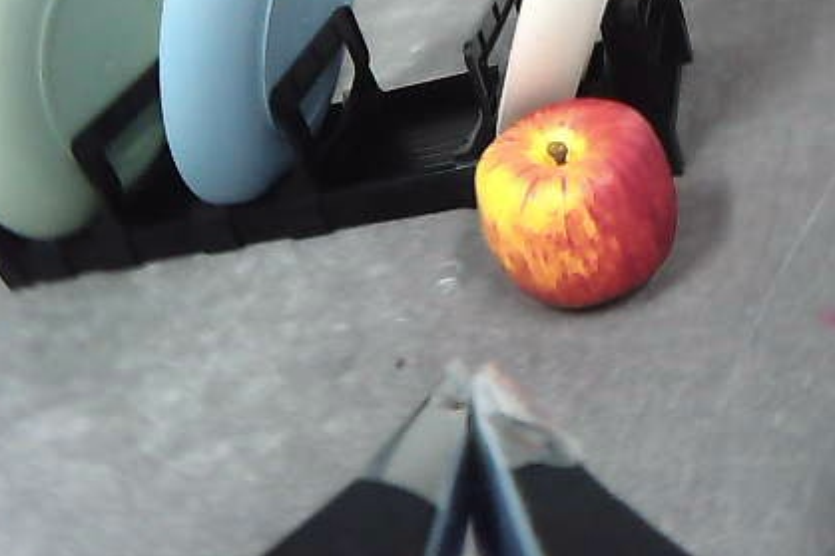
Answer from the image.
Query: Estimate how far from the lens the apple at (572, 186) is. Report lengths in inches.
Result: 11.6 in
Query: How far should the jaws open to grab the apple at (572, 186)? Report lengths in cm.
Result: 6.8 cm
